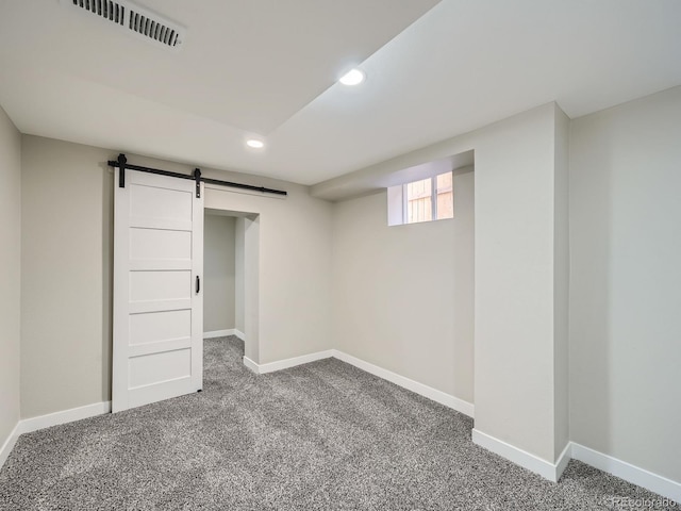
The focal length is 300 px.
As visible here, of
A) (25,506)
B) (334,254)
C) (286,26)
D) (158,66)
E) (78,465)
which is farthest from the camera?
(334,254)

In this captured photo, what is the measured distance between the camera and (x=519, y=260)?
2.03 meters

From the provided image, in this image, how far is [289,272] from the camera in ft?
12.9

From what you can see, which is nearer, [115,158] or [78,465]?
[78,465]

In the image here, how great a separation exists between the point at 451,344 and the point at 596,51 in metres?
2.32

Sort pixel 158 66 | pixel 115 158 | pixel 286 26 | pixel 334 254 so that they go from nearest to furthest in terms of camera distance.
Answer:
1. pixel 286 26
2. pixel 158 66
3. pixel 115 158
4. pixel 334 254

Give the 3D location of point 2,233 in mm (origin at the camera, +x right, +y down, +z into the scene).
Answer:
(-2264, -146, 2008)

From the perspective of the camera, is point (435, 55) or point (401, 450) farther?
point (401, 450)

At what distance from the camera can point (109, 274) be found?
2762mm

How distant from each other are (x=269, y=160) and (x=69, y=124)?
5.06 ft

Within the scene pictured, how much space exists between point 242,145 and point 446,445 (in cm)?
294

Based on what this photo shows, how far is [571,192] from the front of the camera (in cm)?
212

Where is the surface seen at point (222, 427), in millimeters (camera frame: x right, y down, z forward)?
(-966, 1412, 2461)

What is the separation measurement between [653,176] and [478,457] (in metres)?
2.12

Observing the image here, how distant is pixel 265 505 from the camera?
1669 mm

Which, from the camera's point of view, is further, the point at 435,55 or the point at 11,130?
the point at 11,130

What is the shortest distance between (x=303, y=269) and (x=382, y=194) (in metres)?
1.44

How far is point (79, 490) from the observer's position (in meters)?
1.77

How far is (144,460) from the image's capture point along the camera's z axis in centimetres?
205

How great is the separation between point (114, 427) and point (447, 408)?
9.43 feet

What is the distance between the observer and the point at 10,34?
1217mm

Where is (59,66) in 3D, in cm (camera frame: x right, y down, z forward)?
(-132, -88, 140)

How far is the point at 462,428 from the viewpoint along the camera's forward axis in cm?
244
